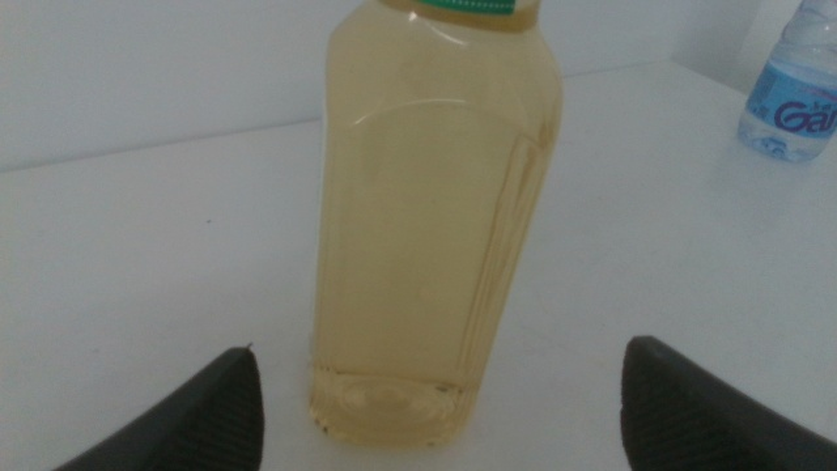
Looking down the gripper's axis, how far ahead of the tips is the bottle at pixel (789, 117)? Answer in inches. 12.9 in
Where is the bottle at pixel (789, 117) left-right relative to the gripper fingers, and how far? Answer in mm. right: 265 mm
